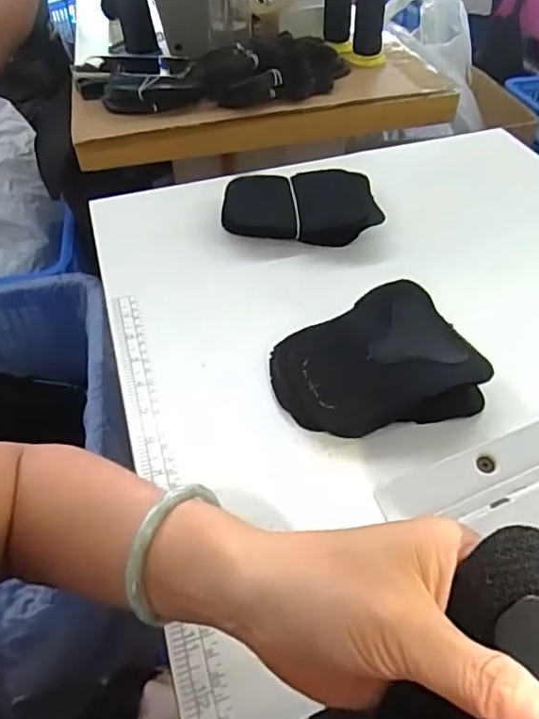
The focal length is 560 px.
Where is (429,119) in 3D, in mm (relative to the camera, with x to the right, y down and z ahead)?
(234, -352, 764)

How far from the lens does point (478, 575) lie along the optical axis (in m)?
0.203

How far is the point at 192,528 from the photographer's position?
258 millimetres

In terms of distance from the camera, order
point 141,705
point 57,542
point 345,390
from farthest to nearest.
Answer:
point 141,705 > point 345,390 > point 57,542

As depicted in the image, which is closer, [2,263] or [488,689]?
[488,689]

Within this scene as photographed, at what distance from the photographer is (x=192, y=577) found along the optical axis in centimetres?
25.0

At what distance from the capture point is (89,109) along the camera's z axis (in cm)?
70.3

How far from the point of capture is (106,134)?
675mm

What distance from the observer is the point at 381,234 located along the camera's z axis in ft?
1.791

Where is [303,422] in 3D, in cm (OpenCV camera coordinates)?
(2.6, 4.2, 41.4)

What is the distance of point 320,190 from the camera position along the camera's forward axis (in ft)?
1.803

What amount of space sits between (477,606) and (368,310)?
263 millimetres

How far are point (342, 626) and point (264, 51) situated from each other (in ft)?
2.238

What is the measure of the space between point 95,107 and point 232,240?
326mm

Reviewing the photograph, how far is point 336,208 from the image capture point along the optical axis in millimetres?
523

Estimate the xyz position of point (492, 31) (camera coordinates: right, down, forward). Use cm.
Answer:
(58.1, -85.3, 131.4)

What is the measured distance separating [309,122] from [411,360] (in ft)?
1.481

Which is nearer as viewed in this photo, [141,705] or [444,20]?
[141,705]

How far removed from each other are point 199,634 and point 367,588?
0.175m

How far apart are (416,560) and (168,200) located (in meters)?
0.484

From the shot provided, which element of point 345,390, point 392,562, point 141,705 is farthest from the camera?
point 141,705

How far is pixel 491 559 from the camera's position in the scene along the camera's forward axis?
0.202 metres

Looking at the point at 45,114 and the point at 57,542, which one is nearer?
the point at 57,542
